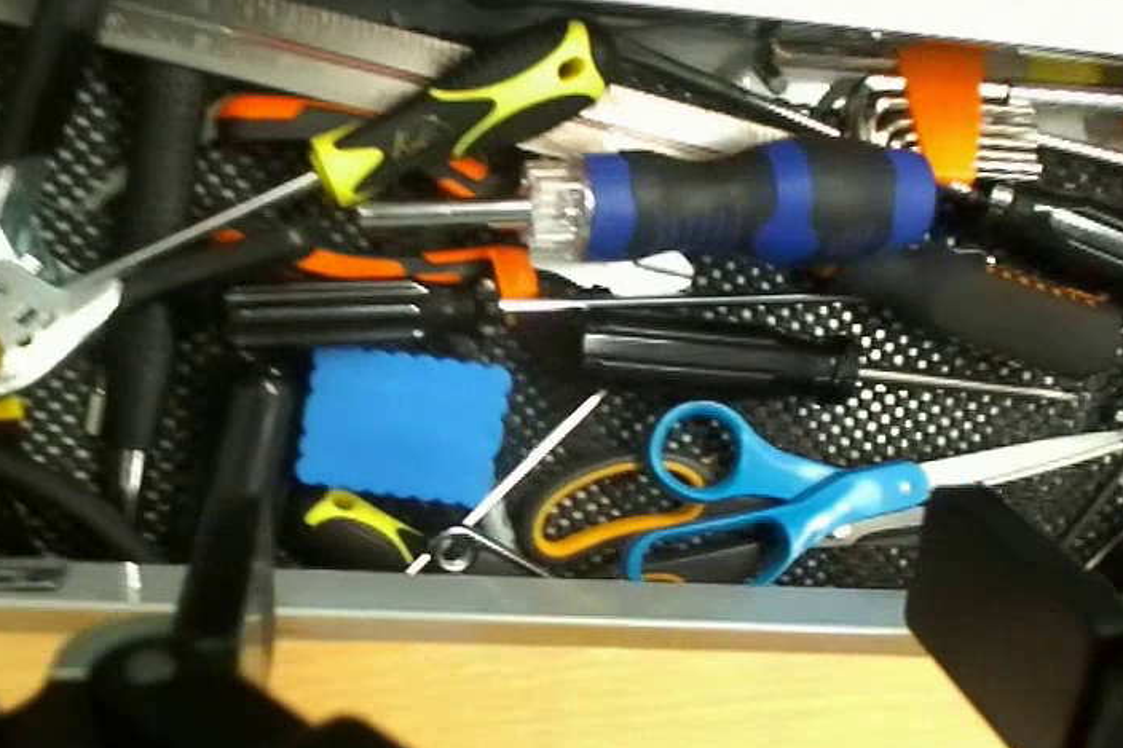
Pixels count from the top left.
If I stand where the camera is, which way do I move my hand to go from the blue block at (405, 412) to the screwdriver at (597, 192), left or right?
right
If a cover slid in from the right edge of the image, would the blue block at (405, 412) be hidden before or after the screwdriver at (597, 192)?
after
If you slide a card upward over the picture from the bottom, which of the blue block at (405, 412) or the yellow-black handle at (527, 80) disappears later?
the yellow-black handle
